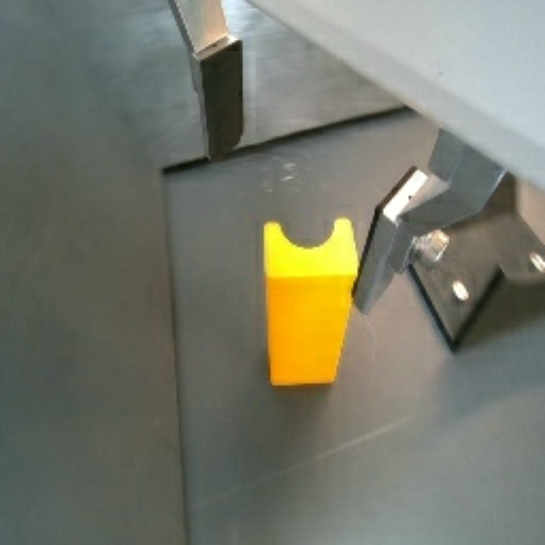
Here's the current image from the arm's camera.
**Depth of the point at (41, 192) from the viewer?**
22.8 cm

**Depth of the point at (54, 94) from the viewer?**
28.1 cm

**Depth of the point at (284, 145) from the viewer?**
37.8 cm

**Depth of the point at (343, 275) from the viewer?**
16.9 cm

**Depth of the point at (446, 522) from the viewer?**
20.4 cm

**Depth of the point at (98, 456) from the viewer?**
18.0 cm

